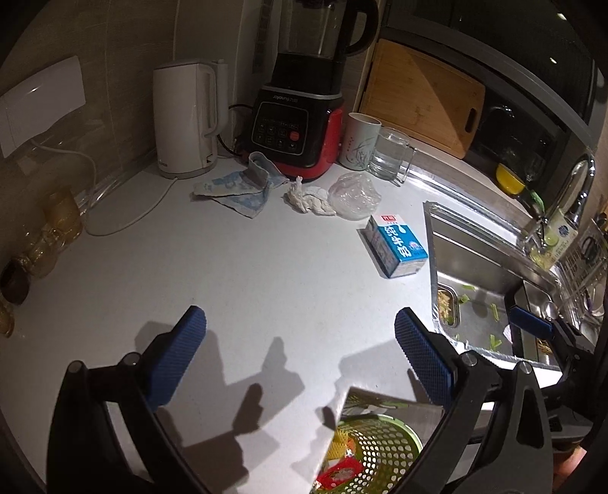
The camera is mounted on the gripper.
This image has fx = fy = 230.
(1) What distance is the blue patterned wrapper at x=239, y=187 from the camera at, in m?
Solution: 0.440 m.
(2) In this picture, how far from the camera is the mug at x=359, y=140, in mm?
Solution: 509 mm.
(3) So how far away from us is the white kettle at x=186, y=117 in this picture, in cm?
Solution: 36.5 cm.
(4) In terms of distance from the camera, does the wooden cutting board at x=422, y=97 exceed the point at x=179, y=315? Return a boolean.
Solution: True
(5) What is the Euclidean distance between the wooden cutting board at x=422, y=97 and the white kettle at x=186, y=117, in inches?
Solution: 26.1 in.
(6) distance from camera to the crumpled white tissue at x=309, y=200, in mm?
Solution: 424 mm.
